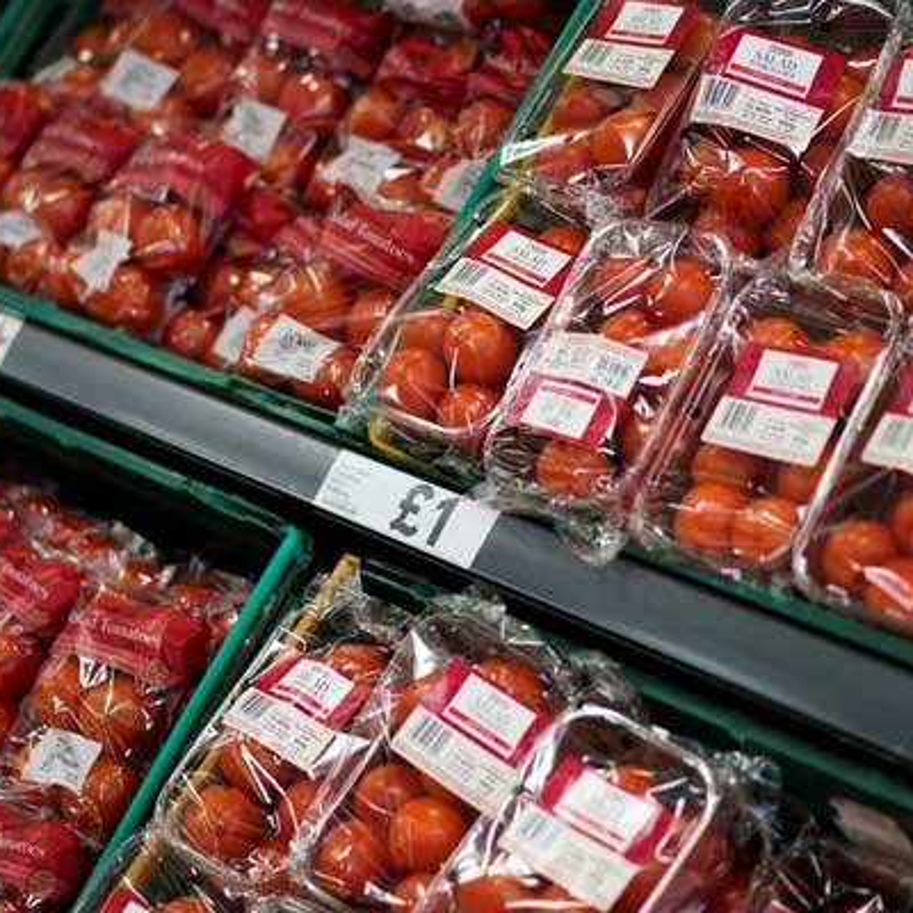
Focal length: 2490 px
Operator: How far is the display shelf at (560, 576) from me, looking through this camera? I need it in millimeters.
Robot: The range from the camera to the display shelf at (560, 576) is 1374mm.
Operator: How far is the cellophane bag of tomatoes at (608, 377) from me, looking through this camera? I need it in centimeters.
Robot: Measured from the camera, the cellophane bag of tomatoes at (608, 377) is 138.0cm away.
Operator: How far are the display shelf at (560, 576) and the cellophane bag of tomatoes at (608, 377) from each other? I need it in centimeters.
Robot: distance from the display shelf at (560, 576) to the cellophane bag of tomatoes at (608, 377) is roughly 11.3cm
